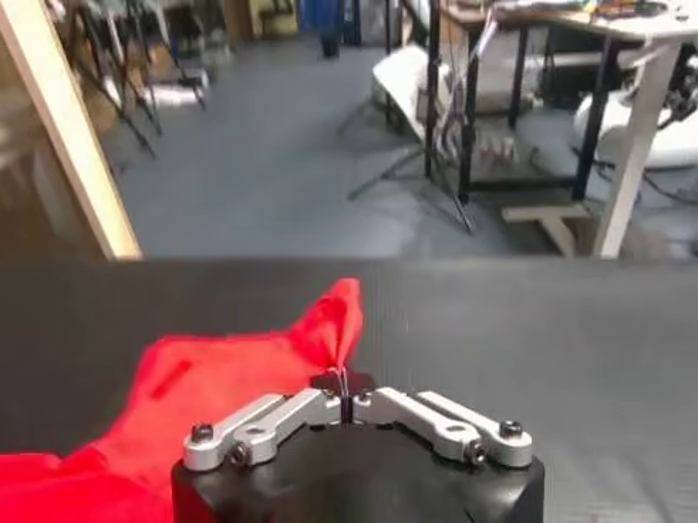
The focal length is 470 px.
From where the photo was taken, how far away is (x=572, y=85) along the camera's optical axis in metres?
3.267

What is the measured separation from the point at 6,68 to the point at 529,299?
1.334 meters

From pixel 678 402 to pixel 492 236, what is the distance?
167.9 centimetres

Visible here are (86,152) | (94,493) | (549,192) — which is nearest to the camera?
(94,493)

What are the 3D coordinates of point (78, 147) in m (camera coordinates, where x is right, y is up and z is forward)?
(-0.545, 0.231, 0.908)

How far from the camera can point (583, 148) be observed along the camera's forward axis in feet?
6.451

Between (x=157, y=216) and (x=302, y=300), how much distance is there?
2.181m

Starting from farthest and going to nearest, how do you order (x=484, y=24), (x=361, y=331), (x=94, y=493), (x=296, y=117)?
1. (x=296, y=117)
2. (x=484, y=24)
3. (x=361, y=331)
4. (x=94, y=493)

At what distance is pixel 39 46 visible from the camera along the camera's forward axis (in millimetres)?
832

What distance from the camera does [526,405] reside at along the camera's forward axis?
24.3cm

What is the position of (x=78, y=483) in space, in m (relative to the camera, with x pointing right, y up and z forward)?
(-0.126, -0.104, 0.207)

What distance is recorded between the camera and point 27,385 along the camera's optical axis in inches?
10.67

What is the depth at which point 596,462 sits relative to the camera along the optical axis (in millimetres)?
216

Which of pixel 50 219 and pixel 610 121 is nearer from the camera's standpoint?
pixel 50 219

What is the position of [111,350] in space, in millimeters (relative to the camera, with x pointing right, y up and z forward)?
(-155, -58, 293)

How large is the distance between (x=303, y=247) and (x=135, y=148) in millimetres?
1927

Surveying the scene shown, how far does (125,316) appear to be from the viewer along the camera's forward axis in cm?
32.2

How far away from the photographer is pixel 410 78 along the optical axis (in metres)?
2.881

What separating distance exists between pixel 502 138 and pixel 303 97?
1.931m

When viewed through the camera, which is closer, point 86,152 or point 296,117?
point 86,152

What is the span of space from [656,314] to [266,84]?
182.45 inches

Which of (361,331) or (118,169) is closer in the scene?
(361,331)

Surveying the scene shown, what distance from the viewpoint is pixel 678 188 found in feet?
6.932
